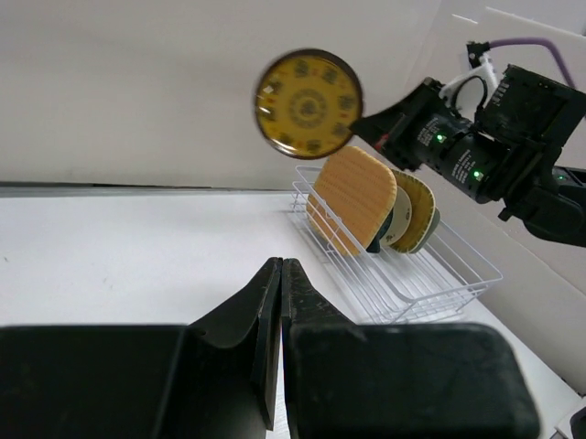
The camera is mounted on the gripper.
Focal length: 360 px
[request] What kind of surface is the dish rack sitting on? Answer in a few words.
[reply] A plain white surface
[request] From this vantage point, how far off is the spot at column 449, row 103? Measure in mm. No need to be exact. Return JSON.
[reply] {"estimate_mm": 393}
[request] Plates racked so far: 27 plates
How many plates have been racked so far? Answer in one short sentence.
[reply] 27 plates have been racked so far.
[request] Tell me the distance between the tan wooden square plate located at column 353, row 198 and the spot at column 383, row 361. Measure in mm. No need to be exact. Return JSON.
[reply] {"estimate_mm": 689}
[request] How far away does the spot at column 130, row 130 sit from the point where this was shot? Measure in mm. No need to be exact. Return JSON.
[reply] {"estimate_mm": 681}
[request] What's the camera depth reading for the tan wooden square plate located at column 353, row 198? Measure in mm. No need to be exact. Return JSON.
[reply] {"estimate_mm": 709}
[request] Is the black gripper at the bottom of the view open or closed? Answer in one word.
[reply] Closed
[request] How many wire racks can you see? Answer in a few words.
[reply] Just one rack
